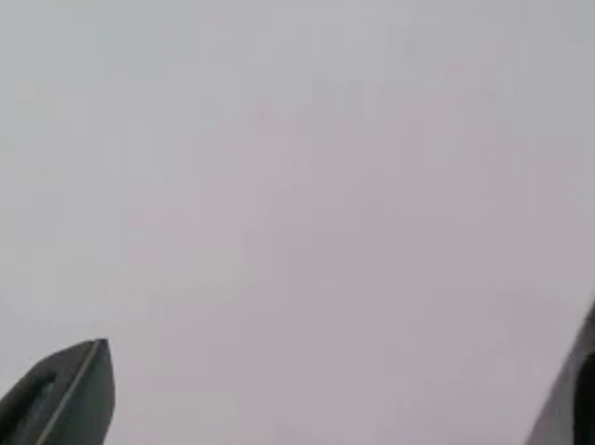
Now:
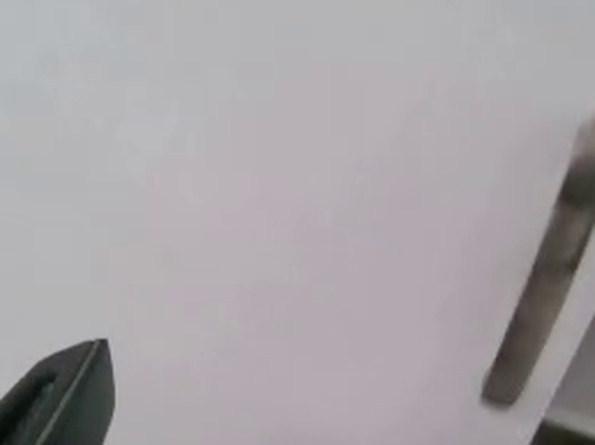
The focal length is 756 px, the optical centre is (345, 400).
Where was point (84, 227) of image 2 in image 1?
out of view
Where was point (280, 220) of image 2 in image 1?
out of view
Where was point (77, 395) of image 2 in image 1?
on the gripper
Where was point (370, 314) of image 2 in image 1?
out of view
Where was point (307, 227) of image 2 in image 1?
out of view
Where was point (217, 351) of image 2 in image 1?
out of view
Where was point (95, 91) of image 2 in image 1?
out of view
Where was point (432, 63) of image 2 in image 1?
out of view
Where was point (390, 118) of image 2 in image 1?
out of view
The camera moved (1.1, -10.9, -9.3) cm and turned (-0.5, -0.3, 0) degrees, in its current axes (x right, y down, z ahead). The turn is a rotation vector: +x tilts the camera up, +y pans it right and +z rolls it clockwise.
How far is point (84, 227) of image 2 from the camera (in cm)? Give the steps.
In image 1: out of view, so can't triangulate
Estimated depth ~ 28.7 cm
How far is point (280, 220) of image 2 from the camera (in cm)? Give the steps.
In image 1: out of view, so can't triangulate
Estimated depth ~ 26.6 cm
